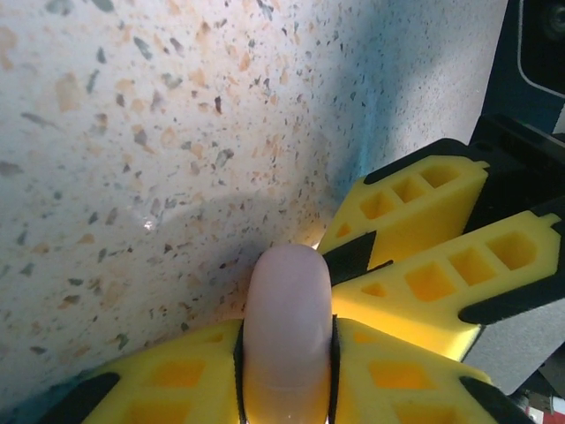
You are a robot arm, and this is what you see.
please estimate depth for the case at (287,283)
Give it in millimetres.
It's 76 millimetres away.

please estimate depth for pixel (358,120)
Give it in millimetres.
It's 141 millimetres away.

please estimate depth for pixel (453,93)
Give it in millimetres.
It's 299 millimetres away.

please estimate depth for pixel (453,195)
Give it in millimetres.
It's 110 millimetres away.

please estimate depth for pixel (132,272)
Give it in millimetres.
It's 67 millimetres away.

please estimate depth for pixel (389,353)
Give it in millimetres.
It's 70 millimetres away.

